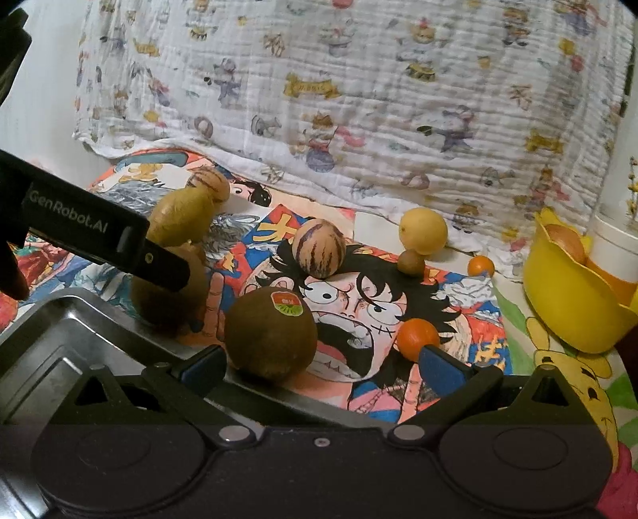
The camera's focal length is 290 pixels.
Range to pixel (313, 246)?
roughly 25.5 centimetres
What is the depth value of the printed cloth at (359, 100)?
roughly 32.0 centimetres
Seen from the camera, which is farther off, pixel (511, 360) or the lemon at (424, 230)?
the lemon at (424, 230)
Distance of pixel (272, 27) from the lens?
roughly 28.1 centimetres
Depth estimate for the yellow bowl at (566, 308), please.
roughly 23.9 centimetres
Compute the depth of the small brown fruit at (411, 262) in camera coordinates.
roughly 29.6 centimetres
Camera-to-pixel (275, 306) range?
roughly 16.6 centimetres
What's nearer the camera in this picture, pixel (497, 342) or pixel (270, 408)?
pixel (270, 408)
